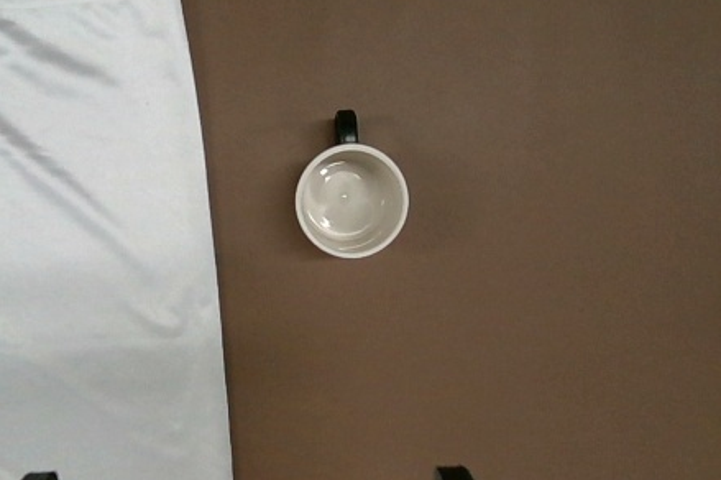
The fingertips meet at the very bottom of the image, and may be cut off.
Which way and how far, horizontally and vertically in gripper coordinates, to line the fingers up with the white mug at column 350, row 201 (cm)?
7.0 cm to the right, then 5.2 cm up
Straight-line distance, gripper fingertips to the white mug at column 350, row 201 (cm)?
44.3 cm
